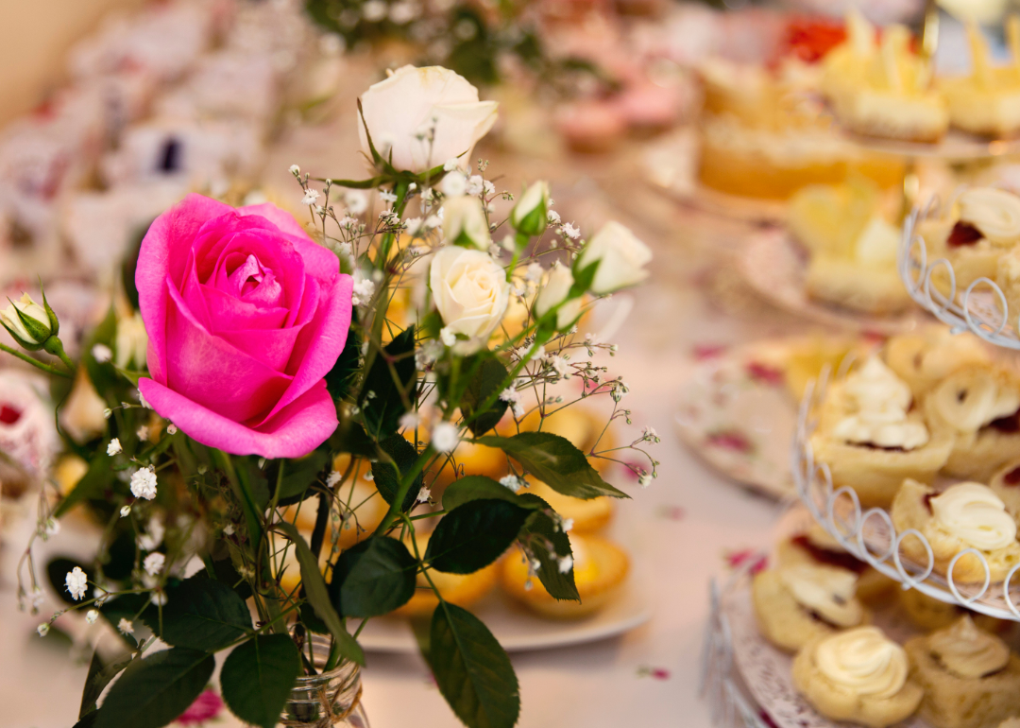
From the lens, the flower bouquet near [327, 419] is about 421 millimetres away.
From the lens, the pink rose near [241, 327] is about 420 millimetres away.
From the lens, the white plate near [527, 624] is about 652 millimetres away.
From the lens, the spot at pixel [716, 509] is about 784 millimetres away.
From the lens, the glass vase is about 479 millimetres away.
From the lens, the spot at pixel [227, 525] is about 456 millimetres away.
The scene depth at the spot at pixel [997, 514] is 561 millimetres.
